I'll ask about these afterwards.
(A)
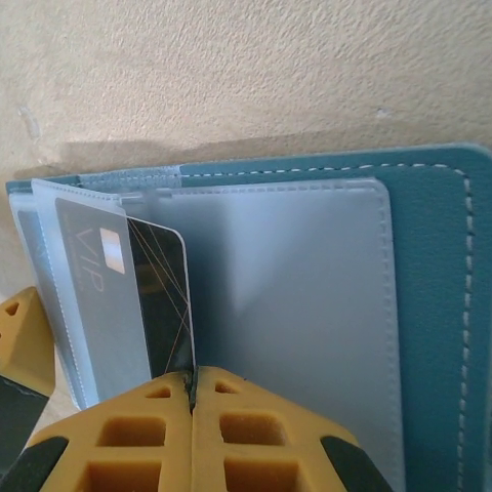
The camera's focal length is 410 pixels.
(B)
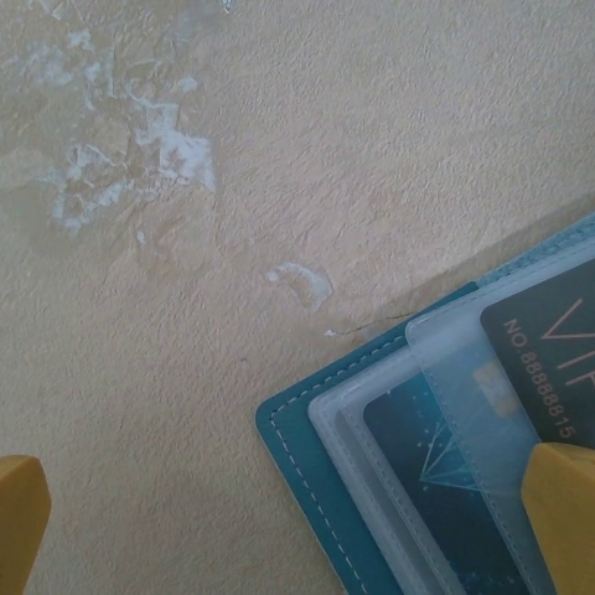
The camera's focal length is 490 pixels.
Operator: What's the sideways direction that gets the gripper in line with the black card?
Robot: Right.
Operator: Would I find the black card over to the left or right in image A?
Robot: Left.
